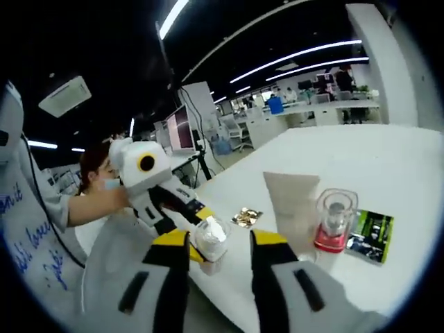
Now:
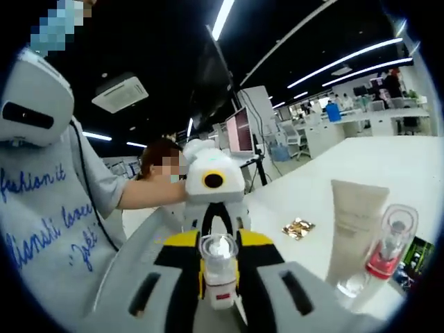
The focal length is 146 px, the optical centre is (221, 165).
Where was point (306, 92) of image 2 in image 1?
[249, 87]
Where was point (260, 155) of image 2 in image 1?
[201, 151]
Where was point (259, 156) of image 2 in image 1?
[200, 152]
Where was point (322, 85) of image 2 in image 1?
[266, 80]
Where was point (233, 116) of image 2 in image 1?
[173, 114]
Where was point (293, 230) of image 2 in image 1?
[242, 219]
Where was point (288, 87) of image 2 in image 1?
[230, 82]
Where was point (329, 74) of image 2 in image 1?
[273, 69]
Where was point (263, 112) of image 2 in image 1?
[204, 108]
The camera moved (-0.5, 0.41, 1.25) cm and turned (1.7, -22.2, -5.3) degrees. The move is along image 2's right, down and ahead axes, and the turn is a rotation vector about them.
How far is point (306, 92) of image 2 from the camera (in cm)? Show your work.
Same point in image 1: (249, 87)
Lens distortion: too large to triangulate
Estimated depth ~ 412.3 cm
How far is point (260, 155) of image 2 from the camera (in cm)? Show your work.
Same point in image 1: (201, 151)
Lens distortion: small
With the camera's turn undone = (201, 151) rotated by (-1.7, 22.2, 5.3) degrees = (260, 156)
Disparity in y = 156 - 155 = 1 px, too small to triangulate
Estimated depth ~ 70.2 cm
